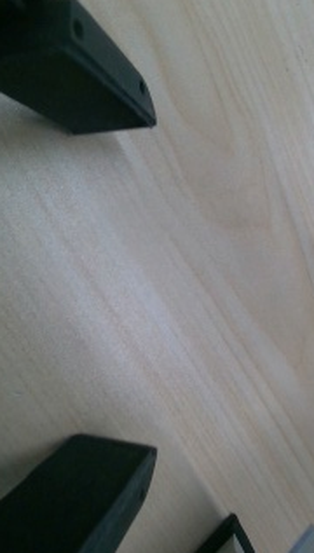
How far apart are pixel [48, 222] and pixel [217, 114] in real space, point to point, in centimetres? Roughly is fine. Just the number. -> 7
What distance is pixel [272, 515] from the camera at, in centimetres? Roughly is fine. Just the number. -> 14
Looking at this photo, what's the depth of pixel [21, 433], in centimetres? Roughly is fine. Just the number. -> 10
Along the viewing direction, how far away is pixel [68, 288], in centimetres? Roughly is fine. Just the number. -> 10
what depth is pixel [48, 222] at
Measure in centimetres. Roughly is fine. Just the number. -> 10
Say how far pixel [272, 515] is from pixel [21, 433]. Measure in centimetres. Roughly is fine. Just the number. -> 10
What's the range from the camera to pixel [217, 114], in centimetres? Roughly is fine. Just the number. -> 12
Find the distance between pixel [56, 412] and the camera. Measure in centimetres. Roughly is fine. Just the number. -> 10
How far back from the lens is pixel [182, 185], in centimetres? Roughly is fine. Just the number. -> 12
